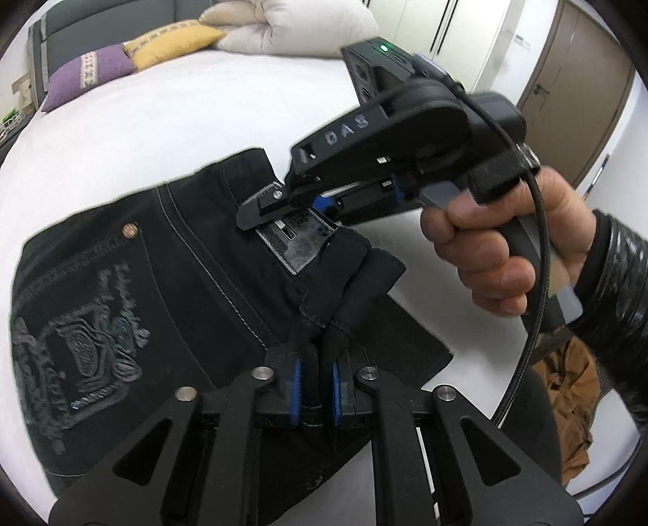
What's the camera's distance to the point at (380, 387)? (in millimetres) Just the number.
70
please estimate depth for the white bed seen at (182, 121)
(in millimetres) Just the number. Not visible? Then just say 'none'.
365
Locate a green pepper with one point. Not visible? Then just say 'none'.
none
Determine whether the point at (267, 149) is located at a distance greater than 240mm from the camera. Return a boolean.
True
